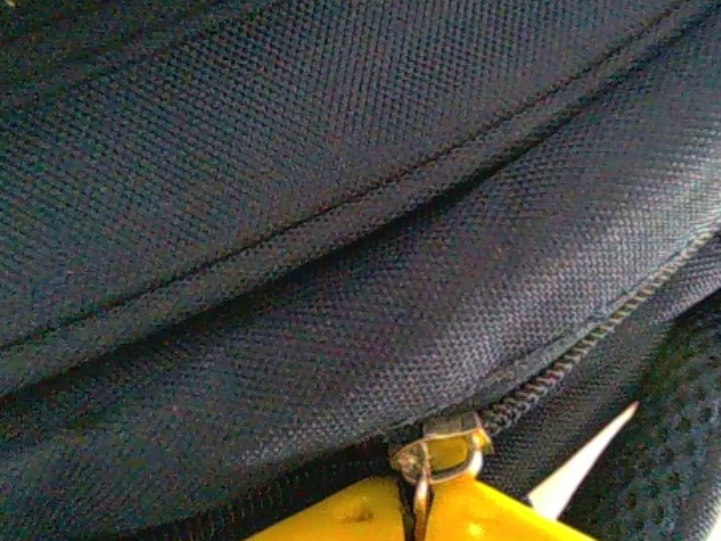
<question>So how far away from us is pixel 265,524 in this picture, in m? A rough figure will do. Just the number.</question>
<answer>0.09</answer>
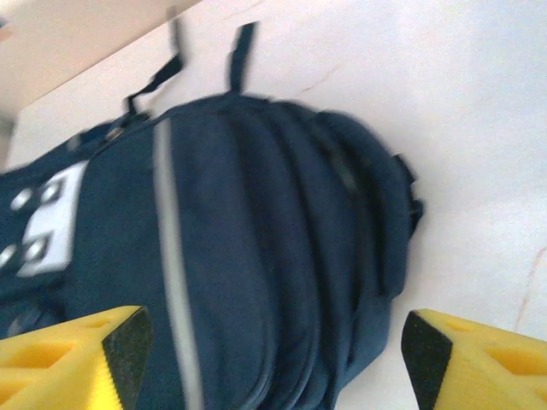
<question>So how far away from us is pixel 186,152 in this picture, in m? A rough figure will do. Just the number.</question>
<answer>0.25</answer>
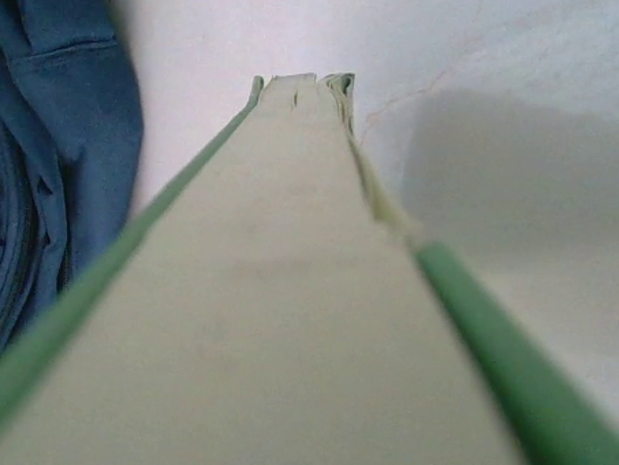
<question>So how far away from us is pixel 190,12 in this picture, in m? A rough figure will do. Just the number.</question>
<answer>0.22</answer>
